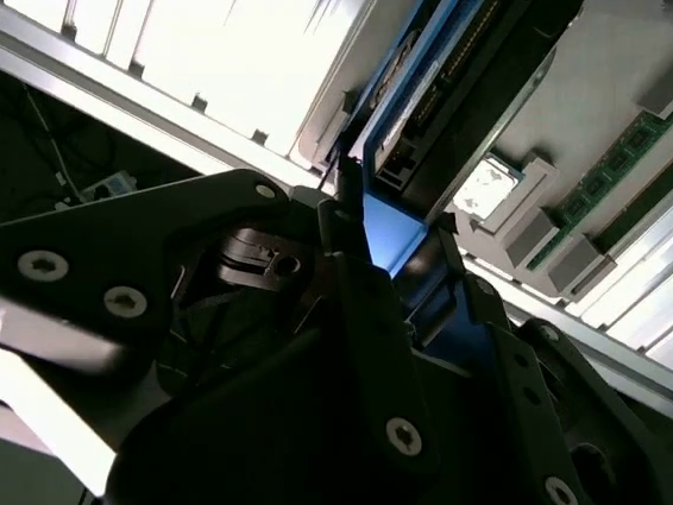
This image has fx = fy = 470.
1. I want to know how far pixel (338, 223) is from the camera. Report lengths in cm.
11.2 cm.
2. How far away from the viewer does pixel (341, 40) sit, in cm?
25.1 cm.
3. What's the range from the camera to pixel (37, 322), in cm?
6.1 cm.
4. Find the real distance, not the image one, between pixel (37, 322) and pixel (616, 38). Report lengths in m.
0.281 m.
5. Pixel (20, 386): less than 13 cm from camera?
Yes.
